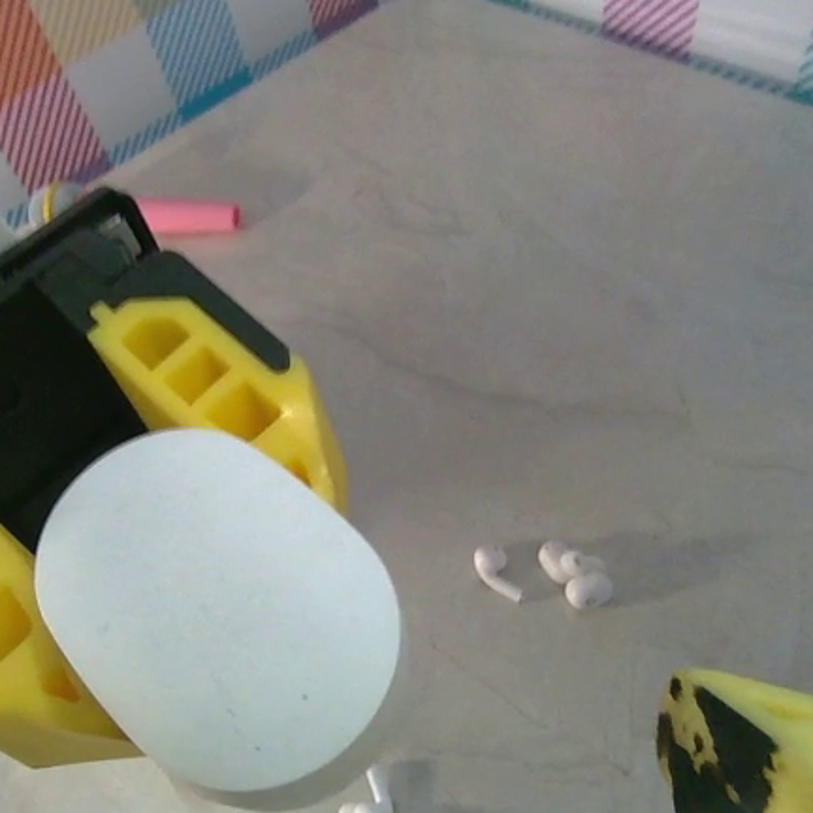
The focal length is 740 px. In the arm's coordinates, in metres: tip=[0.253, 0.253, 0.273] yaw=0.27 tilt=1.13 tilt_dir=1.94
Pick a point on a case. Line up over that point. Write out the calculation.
Case: pixel (221, 620)
Going straight down, the gripper lands at: (315, 710)
Gap right in the image: about -0.010 m
Gap up in the image: about 0.009 m
Image right, in the arm's axes = (cos(yaw), sin(yaw)) = (cos(0.27), sin(0.27)) = (0.964, 0.267)
Image up, in the arm's axes = (-sin(yaw), cos(yaw)) = (-0.267, 0.964)
Move = gap right * image right + gap up * image up = -0.010 * (0.964, 0.267) + 0.009 * (-0.267, 0.964) = (-0.012, 0.006) m
Target = tip + move = (0.253, 0.253) + (-0.012, 0.006) = (0.241, 0.259) m
Distance to move = sqrt((-0.012)^2 + 0.006^2) = 0.013 m
Already lined up (within 0.02 m)? 0.013 < 0.02, so yes
